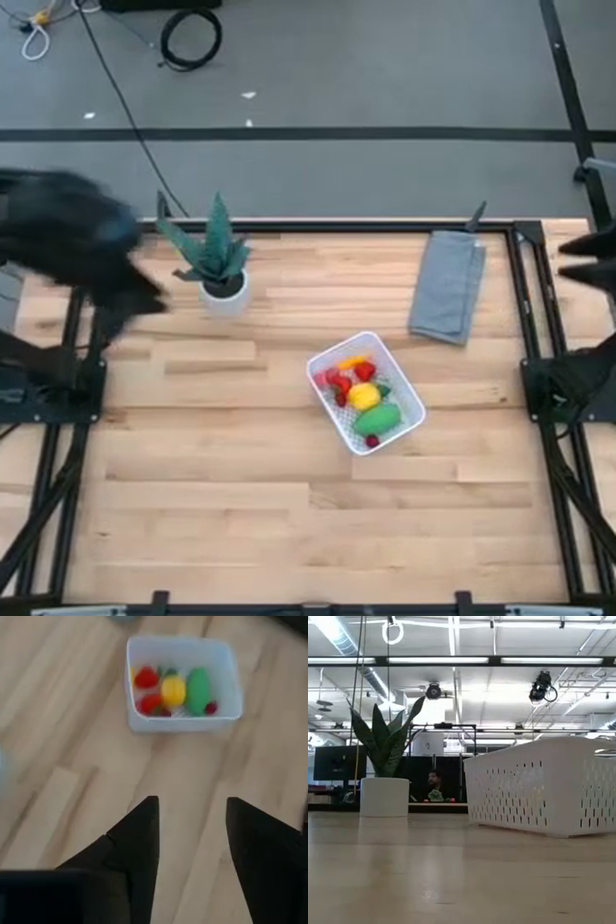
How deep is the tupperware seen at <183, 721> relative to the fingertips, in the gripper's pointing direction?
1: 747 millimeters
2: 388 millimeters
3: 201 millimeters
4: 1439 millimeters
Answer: 2
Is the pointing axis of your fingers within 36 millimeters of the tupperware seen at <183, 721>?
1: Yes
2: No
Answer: 2
